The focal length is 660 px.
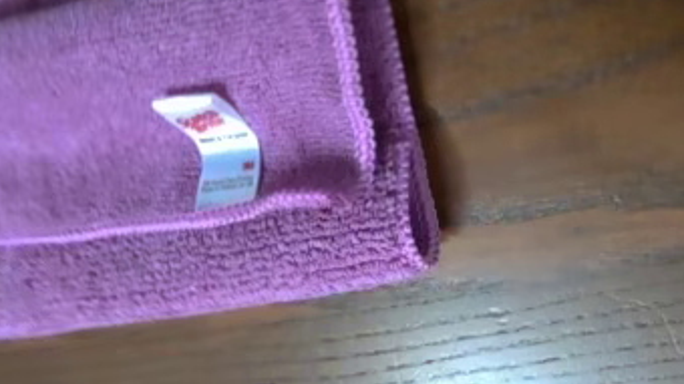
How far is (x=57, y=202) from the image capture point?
0.222 meters

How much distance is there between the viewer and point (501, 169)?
0.166 metres

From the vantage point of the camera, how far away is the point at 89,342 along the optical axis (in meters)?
0.249

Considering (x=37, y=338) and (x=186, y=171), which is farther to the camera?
(x=37, y=338)

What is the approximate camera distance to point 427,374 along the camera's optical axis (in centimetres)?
18.7

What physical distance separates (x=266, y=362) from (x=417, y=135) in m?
0.093

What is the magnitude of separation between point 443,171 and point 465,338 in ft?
0.155

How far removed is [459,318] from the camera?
17.9 centimetres

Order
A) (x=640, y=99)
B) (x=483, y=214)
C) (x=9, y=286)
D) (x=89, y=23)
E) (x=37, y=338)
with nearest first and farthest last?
1. (x=640, y=99)
2. (x=483, y=214)
3. (x=89, y=23)
4. (x=9, y=286)
5. (x=37, y=338)

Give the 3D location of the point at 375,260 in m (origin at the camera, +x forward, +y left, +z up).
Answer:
(0.172, -0.009, -0.018)

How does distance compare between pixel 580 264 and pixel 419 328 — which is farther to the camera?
pixel 419 328

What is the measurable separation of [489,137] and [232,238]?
3.08 inches

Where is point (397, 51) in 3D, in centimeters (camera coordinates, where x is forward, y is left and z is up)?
(16.5, -1.4, 3.6)

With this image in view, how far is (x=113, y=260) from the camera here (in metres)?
0.214

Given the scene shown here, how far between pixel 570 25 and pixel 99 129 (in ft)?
0.457

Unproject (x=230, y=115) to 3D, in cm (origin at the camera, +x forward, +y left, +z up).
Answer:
(18.3, 2.9, 2.1)

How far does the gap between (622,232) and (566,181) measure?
0.019 metres

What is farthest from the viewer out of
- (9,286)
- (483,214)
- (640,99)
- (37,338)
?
(37,338)

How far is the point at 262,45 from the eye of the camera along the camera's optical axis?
0.172 m

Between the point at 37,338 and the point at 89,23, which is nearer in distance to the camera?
the point at 89,23

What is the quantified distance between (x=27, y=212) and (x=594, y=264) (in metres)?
0.180

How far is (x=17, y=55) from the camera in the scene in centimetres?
20.7

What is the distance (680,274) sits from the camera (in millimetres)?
149
